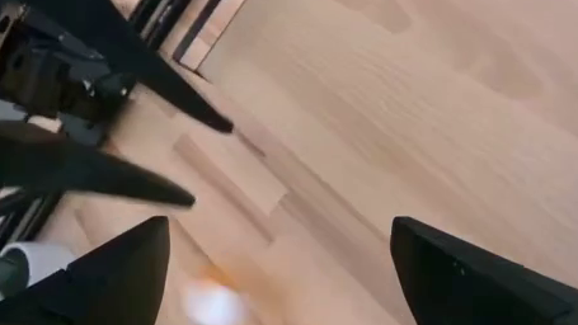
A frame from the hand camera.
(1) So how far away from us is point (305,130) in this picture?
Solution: 0.326 meters
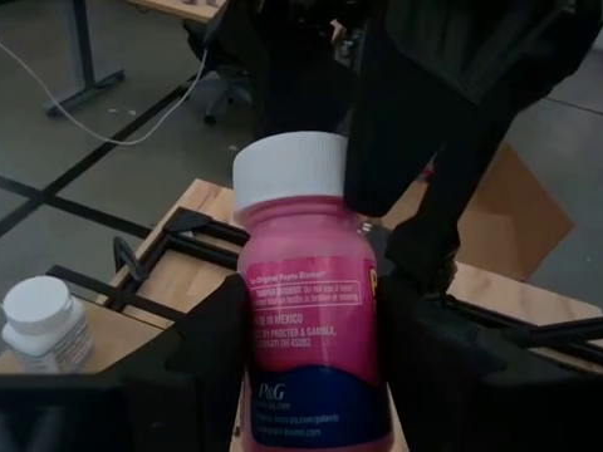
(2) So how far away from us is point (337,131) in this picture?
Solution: 0.161 meters
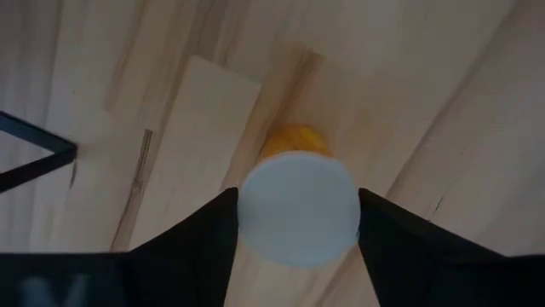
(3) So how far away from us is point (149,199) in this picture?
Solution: 0.178 meters
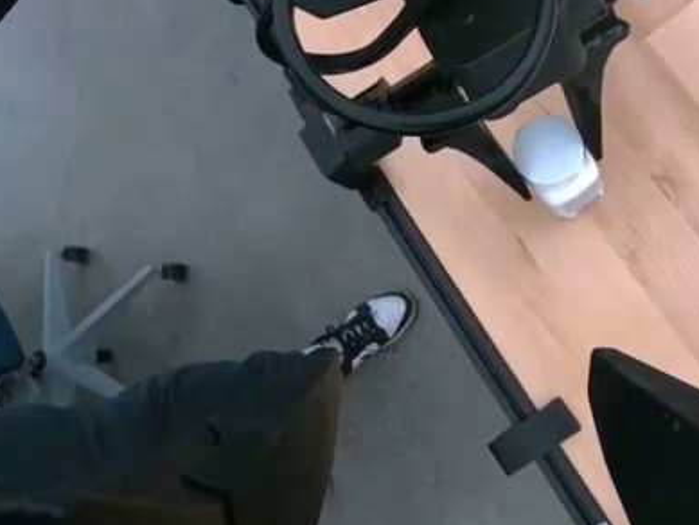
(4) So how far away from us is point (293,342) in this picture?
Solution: 1.465 meters
